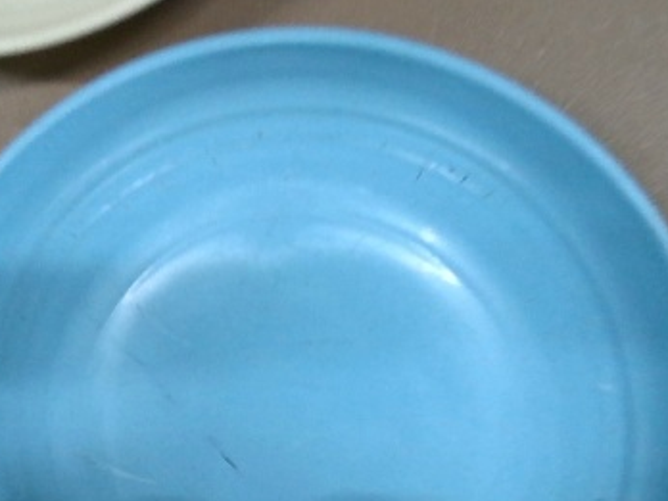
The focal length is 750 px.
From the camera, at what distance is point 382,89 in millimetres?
177

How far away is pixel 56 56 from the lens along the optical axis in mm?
201

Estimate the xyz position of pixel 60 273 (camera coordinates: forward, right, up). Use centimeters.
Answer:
(19.1, -7.2, -0.6)

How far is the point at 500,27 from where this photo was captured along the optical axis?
19.7cm

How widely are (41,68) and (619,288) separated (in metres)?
0.16

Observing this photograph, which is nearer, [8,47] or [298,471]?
[8,47]

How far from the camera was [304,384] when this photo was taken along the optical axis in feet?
0.63

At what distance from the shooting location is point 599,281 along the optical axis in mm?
179

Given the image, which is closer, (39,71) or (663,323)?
(663,323)

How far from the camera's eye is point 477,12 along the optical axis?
197 millimetres

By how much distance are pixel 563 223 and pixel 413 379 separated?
2.08 inches

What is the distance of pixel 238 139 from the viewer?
7.31 inches

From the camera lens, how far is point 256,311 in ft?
0.63

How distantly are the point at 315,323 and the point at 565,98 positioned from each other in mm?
85

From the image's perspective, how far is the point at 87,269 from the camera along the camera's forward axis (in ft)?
0.63

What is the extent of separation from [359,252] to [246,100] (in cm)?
4.6

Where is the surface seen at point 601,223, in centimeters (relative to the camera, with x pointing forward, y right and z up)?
(17.5, 6.1, 0.6)

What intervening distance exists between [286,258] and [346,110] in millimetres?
40

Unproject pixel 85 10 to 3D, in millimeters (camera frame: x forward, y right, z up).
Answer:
(177, -58, 56)

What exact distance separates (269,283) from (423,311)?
0.04 metres
